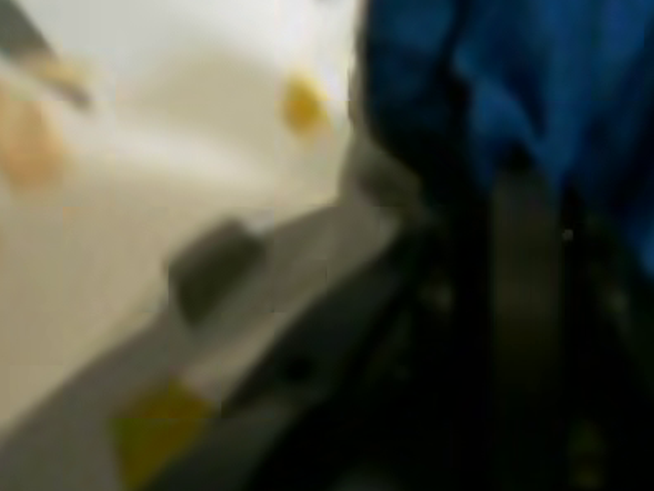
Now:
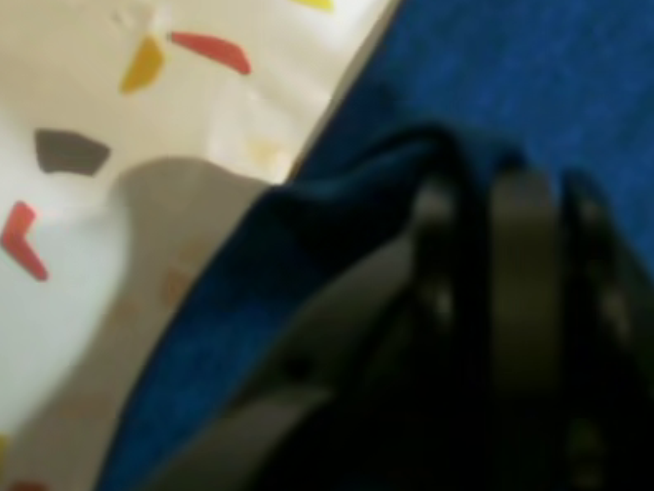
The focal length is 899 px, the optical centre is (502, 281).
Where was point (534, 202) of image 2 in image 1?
on the gripper
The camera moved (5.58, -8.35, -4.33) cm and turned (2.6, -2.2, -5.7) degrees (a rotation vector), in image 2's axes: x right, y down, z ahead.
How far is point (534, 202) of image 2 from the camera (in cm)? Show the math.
Match in image 1: it moves with the camera, so can't triangulate
Estimated depth ≈ 10.6 cm
